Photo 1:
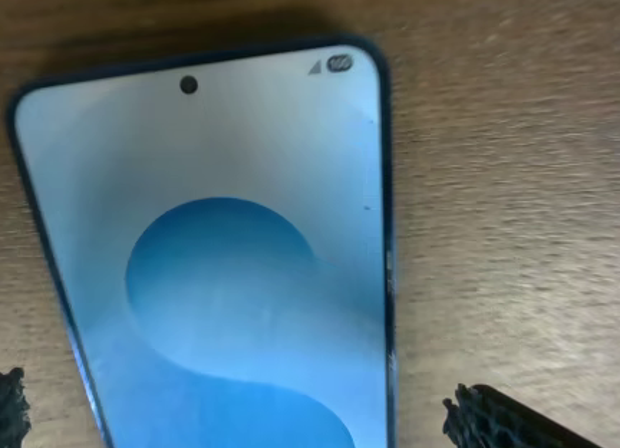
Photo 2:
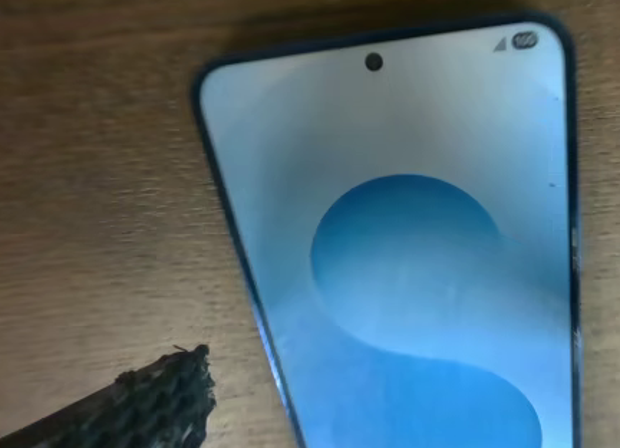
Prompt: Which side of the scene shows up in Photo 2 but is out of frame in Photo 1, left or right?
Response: Left.

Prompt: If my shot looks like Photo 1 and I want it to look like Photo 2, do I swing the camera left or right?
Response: Left.

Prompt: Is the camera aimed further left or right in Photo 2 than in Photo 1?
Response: Left.

